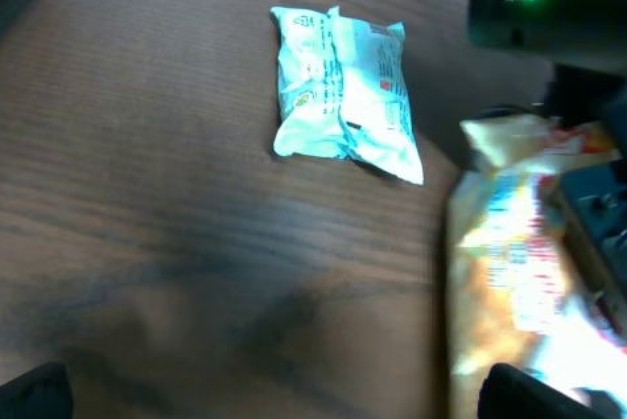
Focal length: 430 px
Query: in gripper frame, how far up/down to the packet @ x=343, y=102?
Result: Up by 3.5 cm.
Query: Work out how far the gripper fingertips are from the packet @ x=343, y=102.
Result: 17.6 cm.
